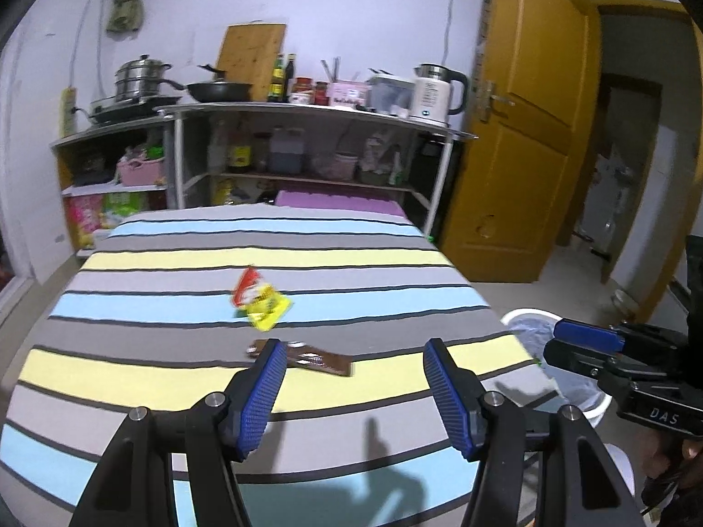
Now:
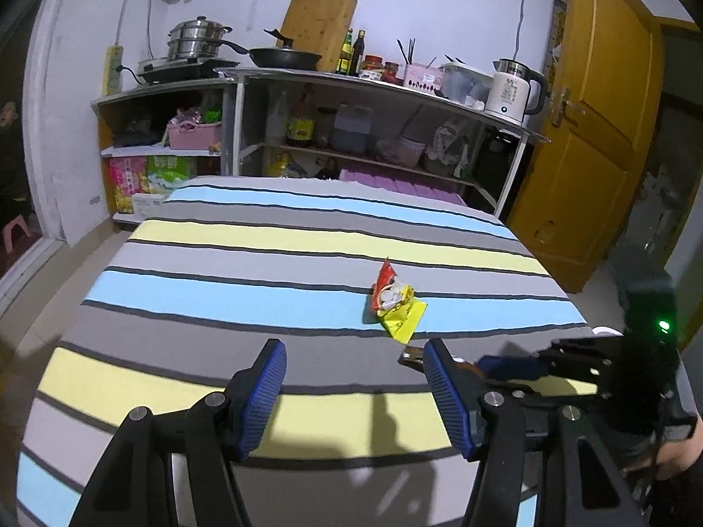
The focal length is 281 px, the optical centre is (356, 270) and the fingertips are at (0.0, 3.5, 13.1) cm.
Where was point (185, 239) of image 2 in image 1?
[120, 266]
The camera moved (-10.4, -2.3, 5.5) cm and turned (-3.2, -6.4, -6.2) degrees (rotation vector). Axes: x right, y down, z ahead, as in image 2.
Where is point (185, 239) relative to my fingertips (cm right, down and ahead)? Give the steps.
In image 1: (120, 266)
Lens distortion: too large to triangulate
Depth ≈ 27.1 cm
Right of the camera ≈ -19.1 cm
Down from the camera ≈ -3.4 cm
From the fingertips = (right, down, depth) − fingertips = (-19.1, -3.4, 27.1) − (0.0, 3.5, 13.1) = (-19.1, -6.9, 14.0) cm
Would the fingertips close on that exact spot? no
